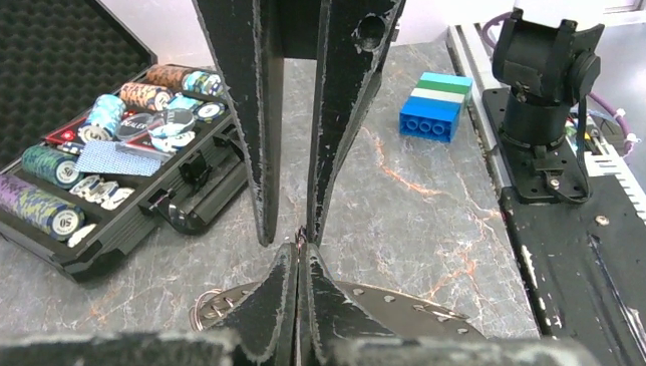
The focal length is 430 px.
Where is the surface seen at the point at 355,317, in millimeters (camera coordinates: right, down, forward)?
(6, 27, 85)

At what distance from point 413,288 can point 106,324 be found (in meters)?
0.29

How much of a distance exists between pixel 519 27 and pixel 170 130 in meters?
0.38

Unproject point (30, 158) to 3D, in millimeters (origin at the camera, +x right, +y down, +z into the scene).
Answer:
(-343, -28, 493)

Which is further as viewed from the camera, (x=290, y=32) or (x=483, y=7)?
(x=483, y=7)

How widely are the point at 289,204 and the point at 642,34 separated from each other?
0.57 meters

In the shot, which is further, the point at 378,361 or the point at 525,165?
the point at 525,165

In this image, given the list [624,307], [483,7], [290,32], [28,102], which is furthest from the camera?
[483,7]

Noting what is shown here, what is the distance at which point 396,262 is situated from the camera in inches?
16.27

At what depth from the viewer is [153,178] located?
17.76 inches

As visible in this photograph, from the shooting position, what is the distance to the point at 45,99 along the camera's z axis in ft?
1.89

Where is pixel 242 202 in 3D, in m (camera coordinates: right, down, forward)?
(-0.093, 0.022, 0.496)

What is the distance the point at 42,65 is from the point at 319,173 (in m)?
0.61

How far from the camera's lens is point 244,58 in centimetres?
12.3

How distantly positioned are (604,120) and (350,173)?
30.2 cm

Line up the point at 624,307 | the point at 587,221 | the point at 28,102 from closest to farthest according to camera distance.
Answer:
the point at 624,307
the point at 587,221
the point at 28,102

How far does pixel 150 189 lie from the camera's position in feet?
1.46

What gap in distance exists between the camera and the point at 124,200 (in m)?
0.43

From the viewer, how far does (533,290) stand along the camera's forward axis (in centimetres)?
37.7

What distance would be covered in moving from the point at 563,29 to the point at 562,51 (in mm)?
19

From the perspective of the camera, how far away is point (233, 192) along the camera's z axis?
0.49 m

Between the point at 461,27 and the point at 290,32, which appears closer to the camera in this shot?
the point at 290,32

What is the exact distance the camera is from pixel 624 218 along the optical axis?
41.5 centimetres
